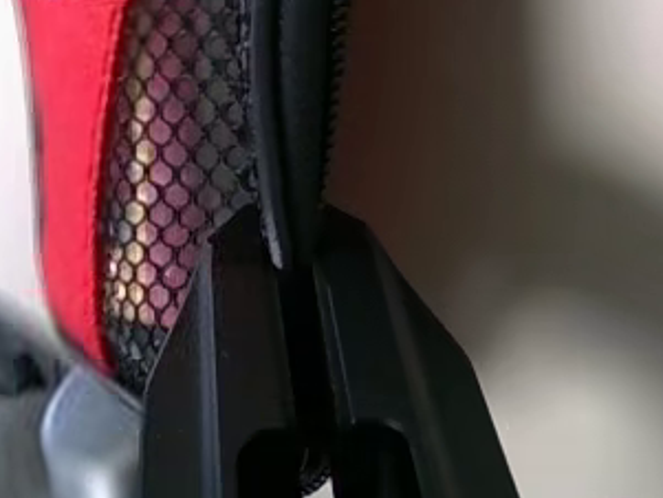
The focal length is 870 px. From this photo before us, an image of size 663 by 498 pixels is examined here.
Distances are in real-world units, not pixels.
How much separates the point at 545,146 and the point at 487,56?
20mm

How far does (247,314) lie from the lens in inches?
4.17

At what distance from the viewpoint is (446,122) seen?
6.81 inches

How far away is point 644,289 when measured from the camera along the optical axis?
0.503 ft

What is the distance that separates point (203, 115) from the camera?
0.456 ft

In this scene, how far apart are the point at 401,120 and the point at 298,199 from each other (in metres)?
0.068

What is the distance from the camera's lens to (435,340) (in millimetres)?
104

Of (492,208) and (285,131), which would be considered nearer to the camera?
(285,131)

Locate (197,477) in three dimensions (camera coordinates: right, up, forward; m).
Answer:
(-0.013, -0.022, 0.086)

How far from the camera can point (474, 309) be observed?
0.177m

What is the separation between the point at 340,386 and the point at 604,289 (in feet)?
0.251

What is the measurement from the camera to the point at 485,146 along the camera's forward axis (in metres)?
0.169

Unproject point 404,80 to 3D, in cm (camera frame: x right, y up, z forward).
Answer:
(1.5, 3.5, 17.7)

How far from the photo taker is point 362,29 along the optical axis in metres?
0.181

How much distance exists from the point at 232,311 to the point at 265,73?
3.3 centimetres

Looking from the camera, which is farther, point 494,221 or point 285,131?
point 494,221

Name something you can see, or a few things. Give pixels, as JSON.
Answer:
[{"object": "mesh pocket", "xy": [186, 120]}]
